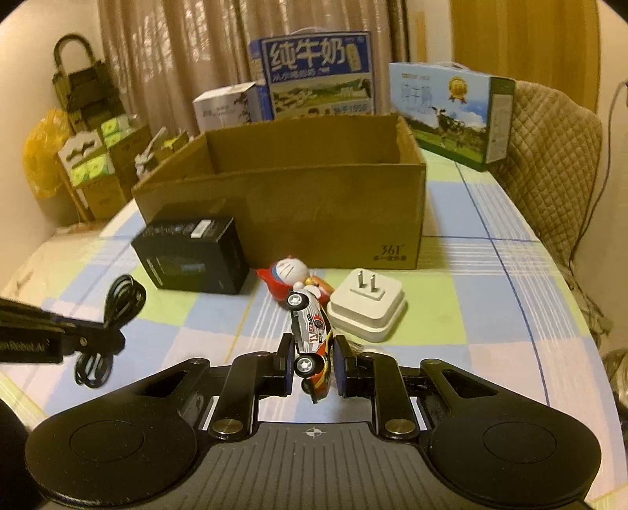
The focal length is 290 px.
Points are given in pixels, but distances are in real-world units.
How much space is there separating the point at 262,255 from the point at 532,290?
1.061 feet

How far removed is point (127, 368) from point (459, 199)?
52.1 cm

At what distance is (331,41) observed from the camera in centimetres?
42.1

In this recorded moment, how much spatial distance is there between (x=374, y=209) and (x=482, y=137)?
14.73 inches

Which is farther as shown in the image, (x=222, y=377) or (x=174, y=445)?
(x=222, y=377)

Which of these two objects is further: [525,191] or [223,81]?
[223,81]

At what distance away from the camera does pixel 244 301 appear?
0.319 meters

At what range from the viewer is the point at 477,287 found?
290 millimetres

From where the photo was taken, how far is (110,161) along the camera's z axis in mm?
971

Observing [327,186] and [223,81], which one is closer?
[327,186]

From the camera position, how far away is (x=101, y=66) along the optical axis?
4.078 ft

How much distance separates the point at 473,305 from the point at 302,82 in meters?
0.463

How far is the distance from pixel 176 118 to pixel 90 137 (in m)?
0.564

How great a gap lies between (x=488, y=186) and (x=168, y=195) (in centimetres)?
51.8

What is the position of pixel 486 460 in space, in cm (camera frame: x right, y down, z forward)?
(3.4, 3.7, 4.1)

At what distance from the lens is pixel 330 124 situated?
416 millimetres

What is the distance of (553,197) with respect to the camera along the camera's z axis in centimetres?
61.8

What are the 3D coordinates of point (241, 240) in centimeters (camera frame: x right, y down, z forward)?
(-8.3, -3.6, 33.0)

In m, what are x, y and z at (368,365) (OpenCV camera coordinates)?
(0.019, 0.032, 0.097)

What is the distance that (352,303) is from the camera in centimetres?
26.2

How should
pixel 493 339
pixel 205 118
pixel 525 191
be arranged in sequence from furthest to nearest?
pixel 525 191
pixel 205 118
pixel 493 339

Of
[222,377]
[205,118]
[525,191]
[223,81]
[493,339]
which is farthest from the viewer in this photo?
[223,81]

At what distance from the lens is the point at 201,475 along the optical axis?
4.1 centimetres
